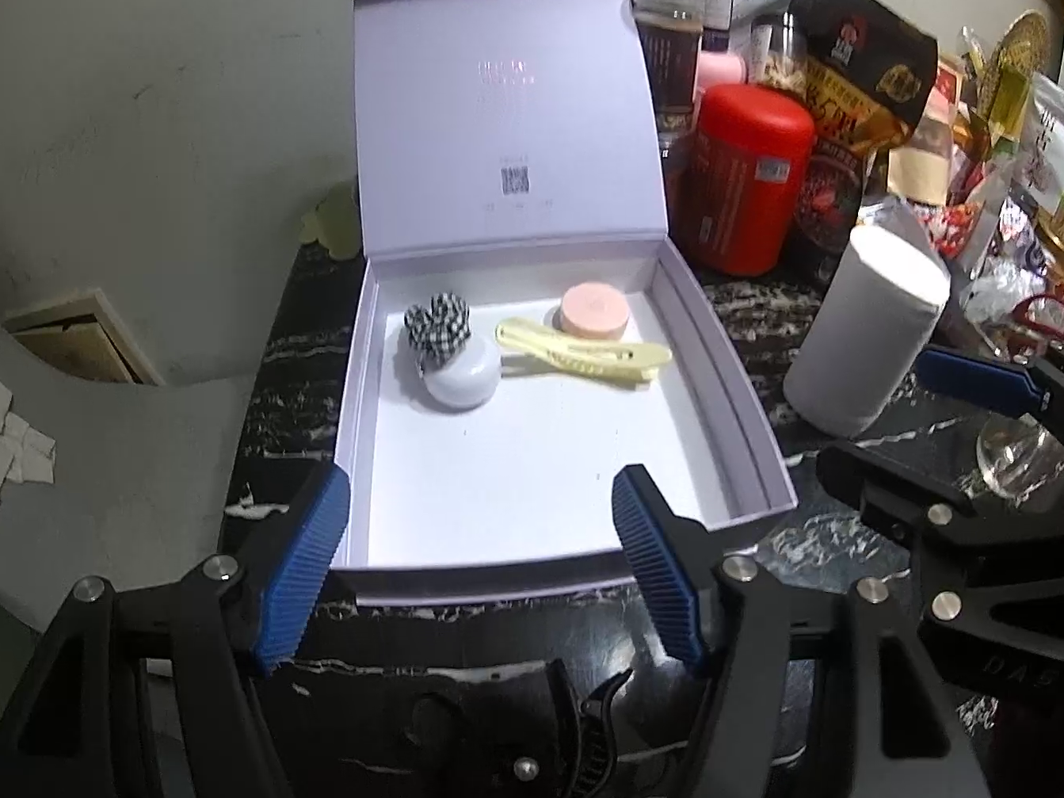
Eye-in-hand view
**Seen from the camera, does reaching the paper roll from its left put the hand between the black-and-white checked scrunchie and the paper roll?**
Yes

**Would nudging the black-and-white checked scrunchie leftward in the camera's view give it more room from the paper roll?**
Yes

